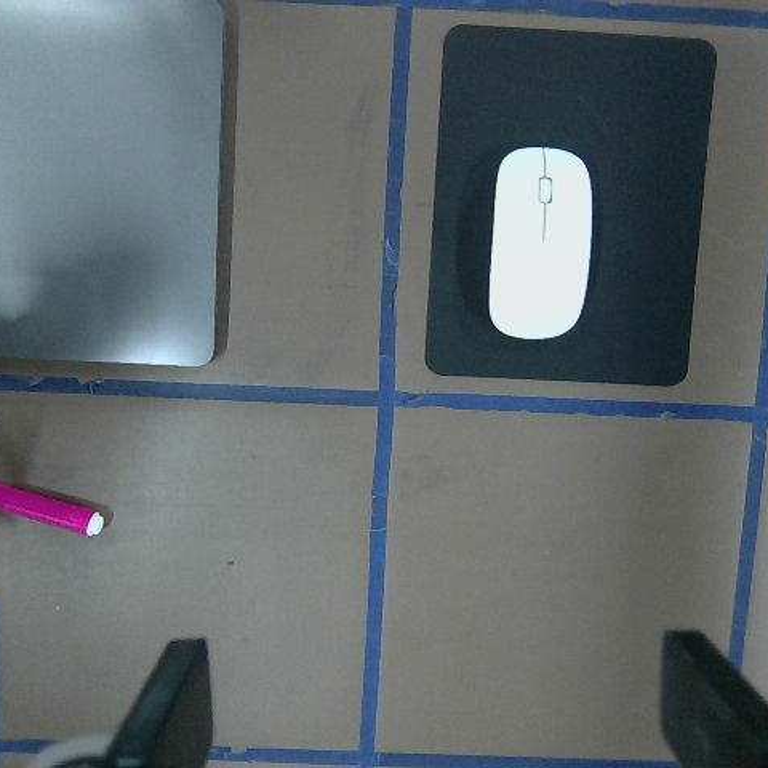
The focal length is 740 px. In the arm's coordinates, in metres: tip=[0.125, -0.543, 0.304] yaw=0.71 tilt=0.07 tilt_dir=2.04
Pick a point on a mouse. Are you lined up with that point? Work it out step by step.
Mouse: pixel (541, 239)
Going straight down, the gripper lands at: (388, 456)
Gap right in the picture ≈ 0.090 m
Gap up in the picture ≈ 0.129 m
Picture right, in the arm's axes = (cos(yaw), sin(yaw)) = (cos(0.71), sin(0.71)) = (0.758, 0.652)
Picture up, in the arm's axes = (-sin(yaw), cos(yaw)) = (-0.652, 0.758)
Move = gap right × picture right + gap up × picture up = 0.090 × (0.758, 0.652) + 0.129 × (-0.652, 0.758) = (-0.016, 0.156) m
New position = tip + move = (0.125, -0.543) + (-0.016, 0.156) = (0.109, -0.387) m
Distance to move = √((-0.016)² + 0.156²) = 0.157 m
Lined up (within 0.02 m)? 0.157 ≥ 0.02, so no
